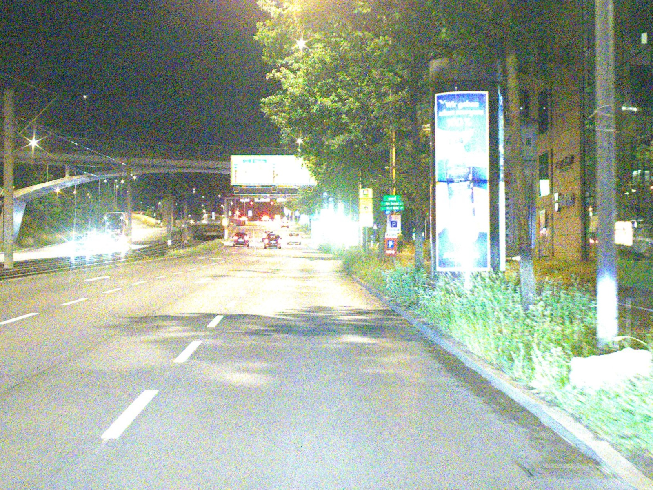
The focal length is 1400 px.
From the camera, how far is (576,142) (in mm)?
70292

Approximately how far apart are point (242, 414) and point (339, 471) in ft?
8.90

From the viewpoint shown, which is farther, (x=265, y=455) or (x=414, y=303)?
(x=414, y=303)

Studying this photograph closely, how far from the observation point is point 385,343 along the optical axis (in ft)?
62.6

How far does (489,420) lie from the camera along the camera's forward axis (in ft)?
37.4

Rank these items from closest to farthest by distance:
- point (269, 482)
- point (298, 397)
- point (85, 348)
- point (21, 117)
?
1. point (269, 482)
2. point (298, 397)
3. point (85, 348)
4. point (21, 117)

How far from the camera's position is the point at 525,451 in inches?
385

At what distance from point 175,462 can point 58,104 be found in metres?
48.5

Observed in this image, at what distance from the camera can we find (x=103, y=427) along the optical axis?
1039 cm

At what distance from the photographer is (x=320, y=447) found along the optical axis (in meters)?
9.80

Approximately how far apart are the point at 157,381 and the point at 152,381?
0.33 feet

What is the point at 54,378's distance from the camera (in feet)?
45.2

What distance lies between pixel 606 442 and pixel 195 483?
3.05 meters

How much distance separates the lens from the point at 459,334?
19.4 metres

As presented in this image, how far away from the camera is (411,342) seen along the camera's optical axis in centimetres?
1935

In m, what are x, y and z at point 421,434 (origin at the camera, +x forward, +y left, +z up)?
(10.52, -0.72, -1.41)

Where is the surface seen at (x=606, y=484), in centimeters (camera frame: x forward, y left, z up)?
(846, -169, -143)

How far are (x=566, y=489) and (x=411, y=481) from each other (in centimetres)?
93

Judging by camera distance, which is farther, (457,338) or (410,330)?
(410,330)

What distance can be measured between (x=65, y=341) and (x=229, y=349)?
236 cm

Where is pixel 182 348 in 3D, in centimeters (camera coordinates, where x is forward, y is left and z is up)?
(1763, 181, -130)

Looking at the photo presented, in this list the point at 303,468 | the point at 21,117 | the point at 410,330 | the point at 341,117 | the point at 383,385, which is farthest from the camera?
the point at 21,117

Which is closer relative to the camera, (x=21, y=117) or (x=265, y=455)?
(x=265, y=455)
